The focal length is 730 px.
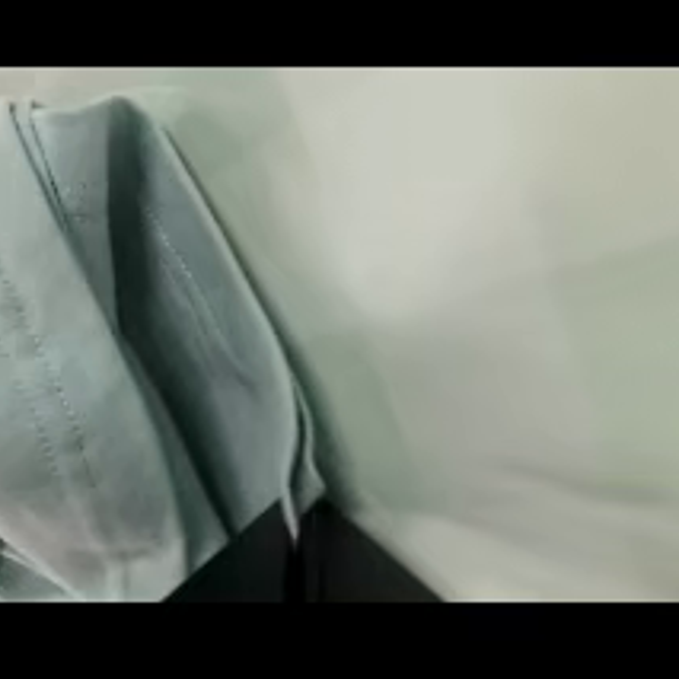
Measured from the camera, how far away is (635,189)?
0.316 feet

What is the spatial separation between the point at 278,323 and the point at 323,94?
0.044 m

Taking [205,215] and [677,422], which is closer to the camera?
[677,422]

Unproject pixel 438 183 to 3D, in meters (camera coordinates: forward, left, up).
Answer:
(0.112, -0.015, 0.023)

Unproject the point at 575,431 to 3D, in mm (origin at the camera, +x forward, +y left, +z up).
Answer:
(112, -35, -14)

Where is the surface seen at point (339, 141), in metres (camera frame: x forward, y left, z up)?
(0.120, 0.000, 0.032)

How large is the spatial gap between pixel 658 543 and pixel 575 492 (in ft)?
0.043

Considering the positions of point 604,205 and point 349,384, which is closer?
point 604,205

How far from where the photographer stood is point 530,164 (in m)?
0.103

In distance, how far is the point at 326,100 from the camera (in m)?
0.119

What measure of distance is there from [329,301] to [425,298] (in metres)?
0.020

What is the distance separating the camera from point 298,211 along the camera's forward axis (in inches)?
5.13

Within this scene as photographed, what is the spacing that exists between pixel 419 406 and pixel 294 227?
39 mm

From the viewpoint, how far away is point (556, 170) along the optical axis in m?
0.101

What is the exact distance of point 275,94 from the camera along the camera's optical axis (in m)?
0.125

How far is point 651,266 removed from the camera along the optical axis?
98 mm

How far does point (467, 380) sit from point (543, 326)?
0.055ft

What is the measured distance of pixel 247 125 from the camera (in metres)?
0.131

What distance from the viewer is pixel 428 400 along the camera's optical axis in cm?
12.6
